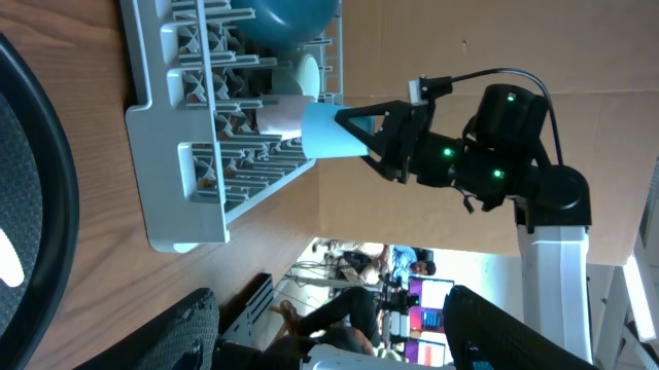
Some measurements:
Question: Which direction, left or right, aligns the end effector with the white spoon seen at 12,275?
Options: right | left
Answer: left

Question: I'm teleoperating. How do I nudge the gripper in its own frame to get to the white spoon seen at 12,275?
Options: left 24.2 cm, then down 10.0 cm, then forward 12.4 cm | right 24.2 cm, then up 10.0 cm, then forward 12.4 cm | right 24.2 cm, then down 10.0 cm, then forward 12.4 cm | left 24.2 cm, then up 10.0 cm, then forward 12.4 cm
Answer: left 24.2 cm, then down 10.0 cm, then forward 12.4 cm

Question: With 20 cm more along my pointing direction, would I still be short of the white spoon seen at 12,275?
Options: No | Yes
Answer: No

